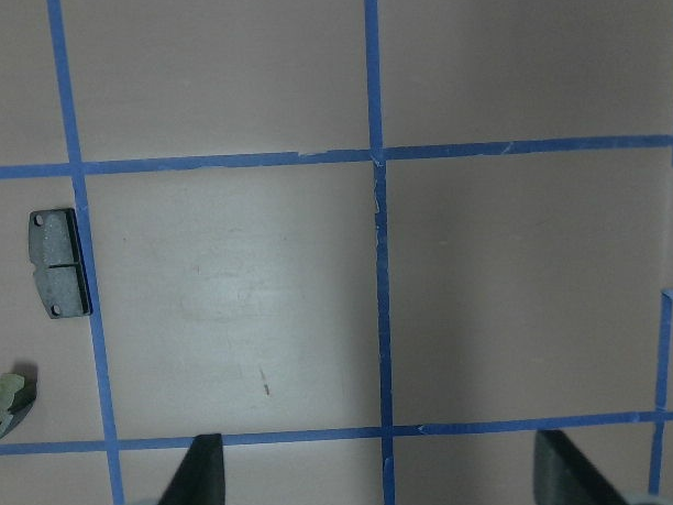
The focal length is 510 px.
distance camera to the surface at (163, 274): 42.1cm
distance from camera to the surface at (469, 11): 39.3cm
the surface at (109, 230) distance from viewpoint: 41.5cm
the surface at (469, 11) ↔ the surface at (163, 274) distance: 31.9cm
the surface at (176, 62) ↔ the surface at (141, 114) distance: 4.9cm
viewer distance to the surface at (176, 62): 39.5cm
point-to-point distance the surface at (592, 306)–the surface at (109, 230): 40.6cm
